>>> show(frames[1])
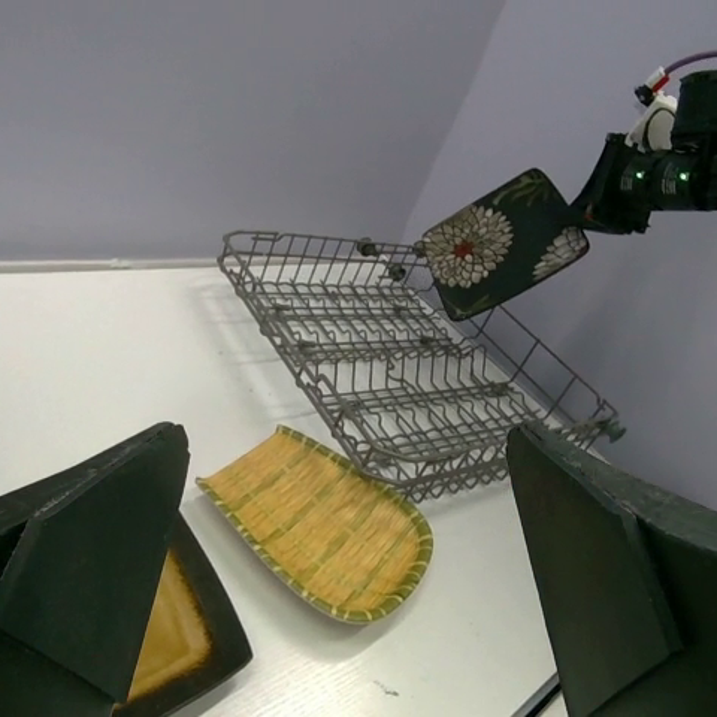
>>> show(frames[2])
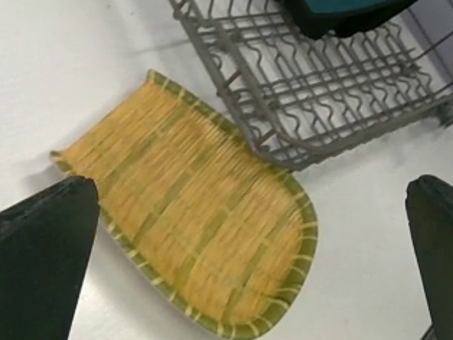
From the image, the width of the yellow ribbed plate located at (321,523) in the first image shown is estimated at 0.206 m.
